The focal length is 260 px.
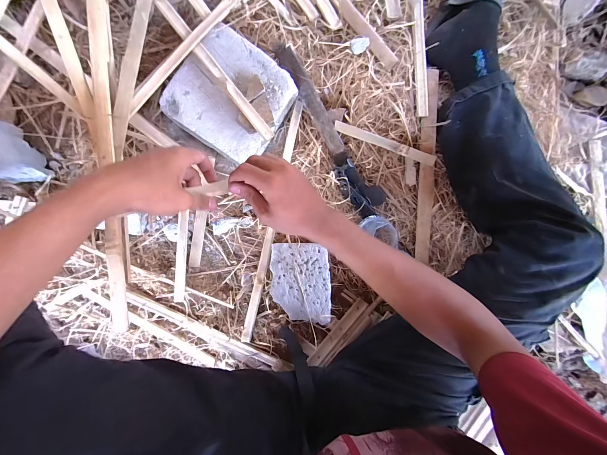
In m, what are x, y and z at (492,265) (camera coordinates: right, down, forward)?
(0.330, 0.067, 0.457)

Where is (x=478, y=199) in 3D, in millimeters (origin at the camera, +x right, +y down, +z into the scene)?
(334, -54, 501)

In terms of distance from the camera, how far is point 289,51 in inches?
20.85

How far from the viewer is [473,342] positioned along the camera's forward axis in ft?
1.001

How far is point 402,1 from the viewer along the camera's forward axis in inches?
21.36

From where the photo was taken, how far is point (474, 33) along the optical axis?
1.669ft

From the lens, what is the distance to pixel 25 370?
0.214m

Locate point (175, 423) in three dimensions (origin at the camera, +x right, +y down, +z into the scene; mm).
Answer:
(-129, 198, 265)

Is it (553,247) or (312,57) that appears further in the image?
(312,57)

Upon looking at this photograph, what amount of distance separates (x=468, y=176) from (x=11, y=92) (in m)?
0.883

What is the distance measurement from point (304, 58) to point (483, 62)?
1.144 ft

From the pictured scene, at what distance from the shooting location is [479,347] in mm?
302

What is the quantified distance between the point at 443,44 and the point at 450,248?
1.391 ft

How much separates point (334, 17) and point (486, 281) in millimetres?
587

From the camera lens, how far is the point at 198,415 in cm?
28.3

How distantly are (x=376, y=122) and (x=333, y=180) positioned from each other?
5.97 inches

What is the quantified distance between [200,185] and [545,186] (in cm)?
57.7

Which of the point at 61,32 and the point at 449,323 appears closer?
the point at 449,323

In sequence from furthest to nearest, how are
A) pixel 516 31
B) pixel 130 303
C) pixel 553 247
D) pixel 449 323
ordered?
pixel 516 31
pixel 130 303
pixel 553 247
pixel 449 323

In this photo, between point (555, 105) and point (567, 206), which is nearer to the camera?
point (567, 206)

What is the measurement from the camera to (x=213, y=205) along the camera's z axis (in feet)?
1.156

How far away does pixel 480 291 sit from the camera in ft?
1.517

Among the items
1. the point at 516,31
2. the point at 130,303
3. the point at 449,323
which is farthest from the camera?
the point at 516,31
